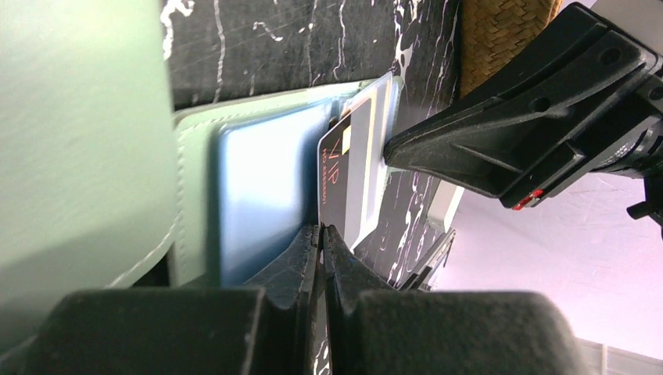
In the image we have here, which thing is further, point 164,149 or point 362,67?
point 362,67

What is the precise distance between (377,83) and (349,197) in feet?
0.193

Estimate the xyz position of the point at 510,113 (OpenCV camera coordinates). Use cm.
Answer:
(9.6, -4.0, 17.3)

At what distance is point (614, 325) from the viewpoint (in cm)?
60.9

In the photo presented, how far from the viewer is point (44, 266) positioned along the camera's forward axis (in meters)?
0.047

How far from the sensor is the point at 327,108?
131 mm

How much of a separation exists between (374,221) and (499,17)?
0.174m

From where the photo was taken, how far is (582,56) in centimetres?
16.2

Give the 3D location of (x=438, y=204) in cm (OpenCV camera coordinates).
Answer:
(13.8, 1.7, 41.4)

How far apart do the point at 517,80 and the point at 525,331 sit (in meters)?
0.185

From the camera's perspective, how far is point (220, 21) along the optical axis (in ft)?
0.283

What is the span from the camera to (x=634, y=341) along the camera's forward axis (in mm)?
598

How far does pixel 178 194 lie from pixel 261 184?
27 mm

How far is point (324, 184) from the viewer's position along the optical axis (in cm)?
13.7

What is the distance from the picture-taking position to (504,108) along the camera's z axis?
0.175 metres

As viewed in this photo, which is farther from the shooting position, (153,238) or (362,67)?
(362,67)

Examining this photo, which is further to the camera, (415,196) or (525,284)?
(525,284)

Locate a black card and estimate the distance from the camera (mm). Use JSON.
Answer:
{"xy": [338, 176], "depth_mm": 149}
